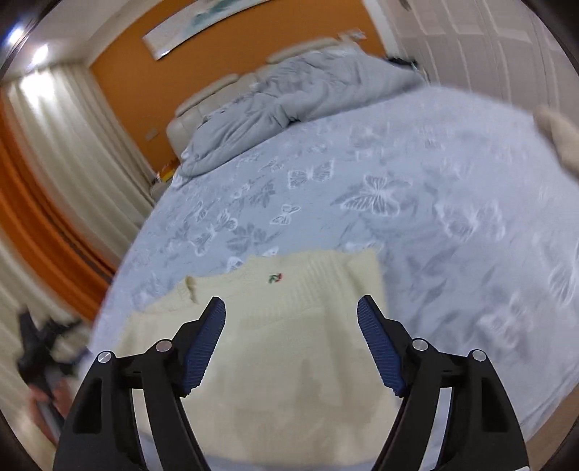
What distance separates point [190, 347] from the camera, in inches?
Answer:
2.9 inches
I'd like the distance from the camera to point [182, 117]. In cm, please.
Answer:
152.4 centimeters
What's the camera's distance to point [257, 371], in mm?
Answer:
228 millimeters
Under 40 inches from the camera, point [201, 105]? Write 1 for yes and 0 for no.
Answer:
0
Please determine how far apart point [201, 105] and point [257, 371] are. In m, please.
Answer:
1.928 meters
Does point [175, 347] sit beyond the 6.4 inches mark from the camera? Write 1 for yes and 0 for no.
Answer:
0
